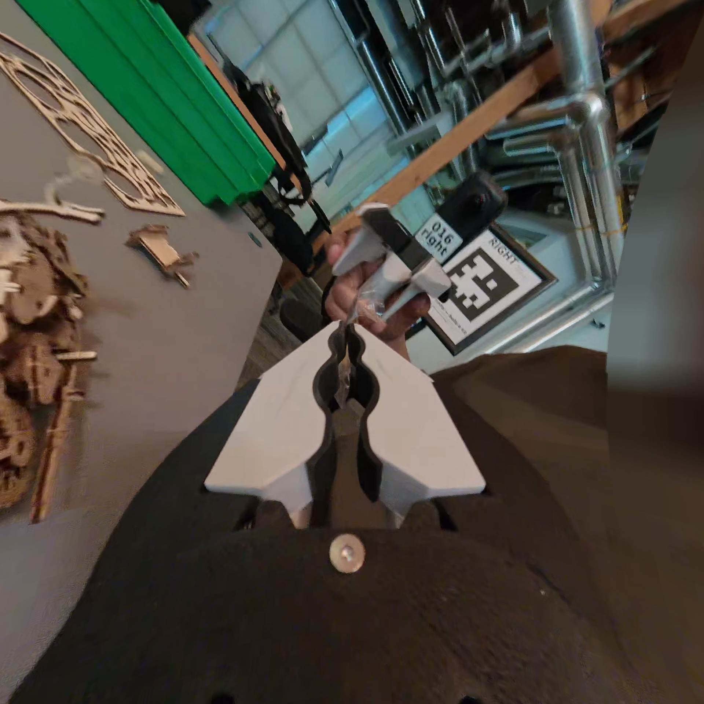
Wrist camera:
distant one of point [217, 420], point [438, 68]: point [438, 68]
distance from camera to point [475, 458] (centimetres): 7
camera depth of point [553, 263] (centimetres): 286
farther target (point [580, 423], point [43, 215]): point [580, 423]
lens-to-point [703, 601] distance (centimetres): 14
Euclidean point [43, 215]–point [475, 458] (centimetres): 26
